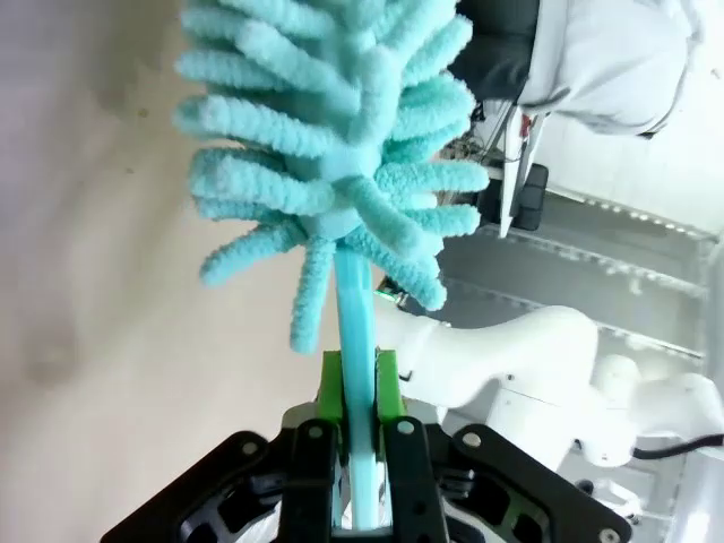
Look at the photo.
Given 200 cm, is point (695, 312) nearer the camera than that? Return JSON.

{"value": false}

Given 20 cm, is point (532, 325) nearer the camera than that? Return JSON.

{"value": false}

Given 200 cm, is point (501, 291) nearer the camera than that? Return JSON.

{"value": false}

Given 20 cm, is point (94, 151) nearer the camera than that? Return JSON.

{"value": true}

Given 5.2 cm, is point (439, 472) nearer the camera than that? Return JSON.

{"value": false}

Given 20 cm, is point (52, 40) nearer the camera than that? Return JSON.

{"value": true}

